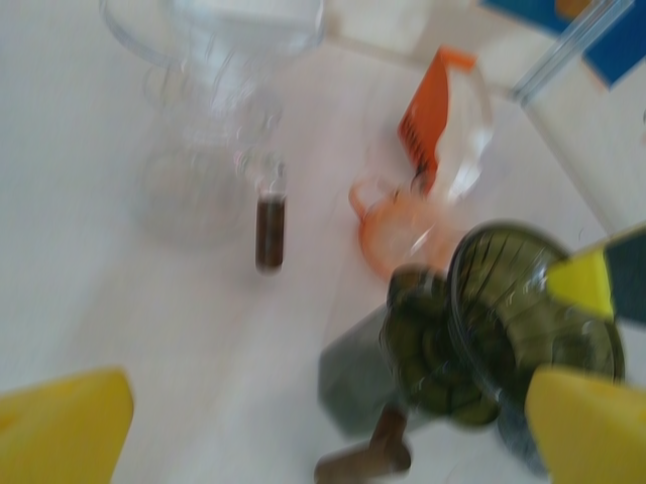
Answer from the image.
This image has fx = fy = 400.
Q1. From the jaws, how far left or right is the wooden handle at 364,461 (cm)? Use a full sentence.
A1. For the fingers to line up with the wooden handle at 364,461, the hand should shift 2.2 centimetres to the right.

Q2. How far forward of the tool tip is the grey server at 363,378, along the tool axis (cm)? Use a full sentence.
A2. The approach depth from the fingertips to the grey server at 363,378 is about 13.0 centimetres.

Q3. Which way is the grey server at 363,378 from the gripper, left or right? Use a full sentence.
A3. Aligning the TCP with the grey server at 363,378 requires a shift to the right.

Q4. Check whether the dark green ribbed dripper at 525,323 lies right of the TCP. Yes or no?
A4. yes

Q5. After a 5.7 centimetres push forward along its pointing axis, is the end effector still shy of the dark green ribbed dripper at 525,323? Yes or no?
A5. yes

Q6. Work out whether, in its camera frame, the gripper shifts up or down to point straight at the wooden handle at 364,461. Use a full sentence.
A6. To point right at the wooden handle at 364,461, the image-frame shift for the gripper is down.

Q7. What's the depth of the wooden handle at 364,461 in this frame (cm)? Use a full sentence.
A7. The z-distance from the camera to the wooden handle at 364,461 is 23.1 centimetres.

